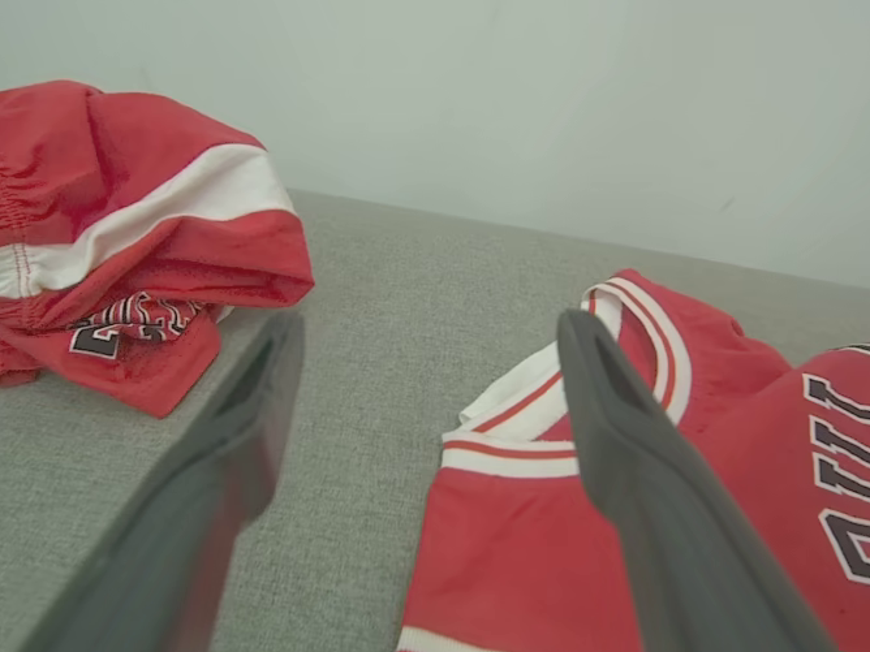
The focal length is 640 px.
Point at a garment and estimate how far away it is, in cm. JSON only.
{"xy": [72, 219], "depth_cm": 24.8}
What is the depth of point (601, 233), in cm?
64.8
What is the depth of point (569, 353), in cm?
10.3
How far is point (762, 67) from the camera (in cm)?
56.4
